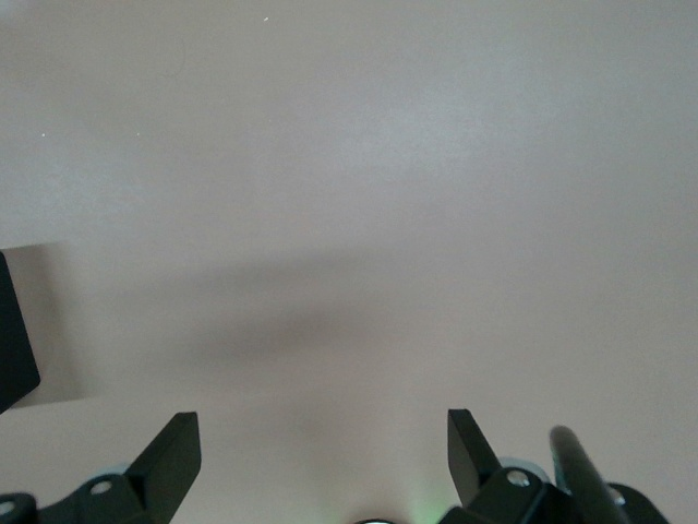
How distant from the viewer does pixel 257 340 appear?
638mm

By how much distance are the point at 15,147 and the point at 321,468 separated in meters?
0.66

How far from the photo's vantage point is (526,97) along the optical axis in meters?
0.57

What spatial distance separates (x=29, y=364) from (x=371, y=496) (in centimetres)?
57.1

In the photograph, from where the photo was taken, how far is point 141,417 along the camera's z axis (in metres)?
0.67

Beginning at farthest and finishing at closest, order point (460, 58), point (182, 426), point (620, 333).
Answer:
point (620, 333)
point (460, 58)
point (182, 426)

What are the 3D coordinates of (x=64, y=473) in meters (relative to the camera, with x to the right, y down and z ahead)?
(-0.472, 0.344, 0.687)

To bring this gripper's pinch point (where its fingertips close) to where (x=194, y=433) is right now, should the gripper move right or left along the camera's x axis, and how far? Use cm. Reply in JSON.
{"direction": "left", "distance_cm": 4.4}

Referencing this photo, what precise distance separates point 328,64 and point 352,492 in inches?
25.56

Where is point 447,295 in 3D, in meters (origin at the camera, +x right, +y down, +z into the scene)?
(0.140, 0.046, 0.619)

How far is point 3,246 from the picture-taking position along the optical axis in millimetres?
624

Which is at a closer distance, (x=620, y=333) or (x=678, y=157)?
(x=678, y=157)

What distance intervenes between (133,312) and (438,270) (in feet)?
1.52

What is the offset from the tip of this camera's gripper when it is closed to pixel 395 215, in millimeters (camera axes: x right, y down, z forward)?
(73, -128, 438)

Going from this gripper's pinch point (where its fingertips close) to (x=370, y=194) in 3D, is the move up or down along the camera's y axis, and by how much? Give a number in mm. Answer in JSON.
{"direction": "up", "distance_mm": 157}

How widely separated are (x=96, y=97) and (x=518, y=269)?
0.65 metres

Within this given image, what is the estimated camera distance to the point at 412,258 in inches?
24.05

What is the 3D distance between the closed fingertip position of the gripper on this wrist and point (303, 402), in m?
0.52

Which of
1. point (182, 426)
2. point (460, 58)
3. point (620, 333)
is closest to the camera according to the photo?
point (182, 426)

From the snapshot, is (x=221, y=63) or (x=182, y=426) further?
(x=221, y=63)

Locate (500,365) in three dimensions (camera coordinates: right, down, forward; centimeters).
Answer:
(22.4, 15.3, 63.4)

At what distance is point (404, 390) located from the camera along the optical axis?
645mm

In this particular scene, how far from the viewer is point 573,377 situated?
63.4 cm

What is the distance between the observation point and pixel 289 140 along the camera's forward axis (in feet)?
1.93

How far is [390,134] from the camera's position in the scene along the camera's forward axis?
582 millimetres
